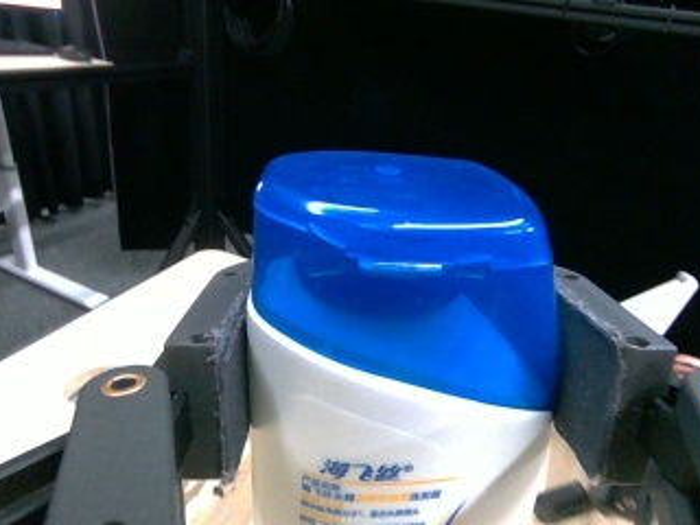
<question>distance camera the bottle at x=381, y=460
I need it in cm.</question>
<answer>Around 7.3 centimeters.</answer>
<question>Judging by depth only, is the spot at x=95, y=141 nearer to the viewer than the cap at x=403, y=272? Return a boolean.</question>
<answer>False</answer>
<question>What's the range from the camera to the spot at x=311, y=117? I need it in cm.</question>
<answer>It's 129.9 centimeters away.</answer>
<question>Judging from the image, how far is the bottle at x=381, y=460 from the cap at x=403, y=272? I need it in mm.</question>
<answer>Roughly 30 millimeters in a straight line.</answer>
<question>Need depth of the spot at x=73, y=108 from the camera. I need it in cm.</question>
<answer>That's 196.7 centimeters.</answer>
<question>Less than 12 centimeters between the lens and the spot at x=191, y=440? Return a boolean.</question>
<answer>True</answer>
